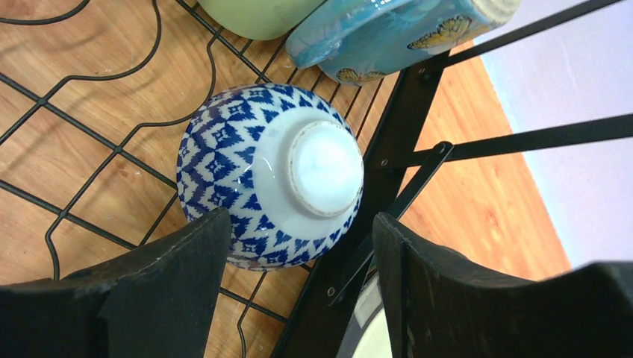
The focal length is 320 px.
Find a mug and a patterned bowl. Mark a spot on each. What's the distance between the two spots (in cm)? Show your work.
Mug: pixel (363, 37), depth ~ 19.3 cm
Patterned bowl: pixel (271, 158), depth ~ 14.7 cm
Offset in the image plane ~ 9.1 cm
Depth offset = 19.3 - 14.7 = 4.6 cm
Distance = sqrt(offset in the image plane**2 + depth offset**2) = sqrt(9.1**2 + 4.6**2) = 10.2 cm
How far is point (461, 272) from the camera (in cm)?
7.4
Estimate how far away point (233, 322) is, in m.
0.207
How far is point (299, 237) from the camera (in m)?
0.159
